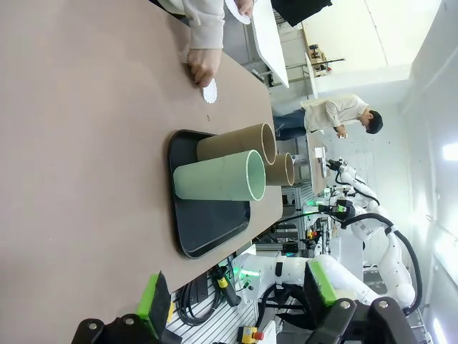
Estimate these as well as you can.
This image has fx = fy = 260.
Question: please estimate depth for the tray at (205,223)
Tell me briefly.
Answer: Roughly 57.1 cm.

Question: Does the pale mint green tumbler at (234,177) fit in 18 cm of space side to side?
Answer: yes

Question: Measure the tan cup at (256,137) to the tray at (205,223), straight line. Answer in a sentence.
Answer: I'd say 22.4 cm.

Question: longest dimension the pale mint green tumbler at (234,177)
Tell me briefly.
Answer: Around 17.0 cm long.

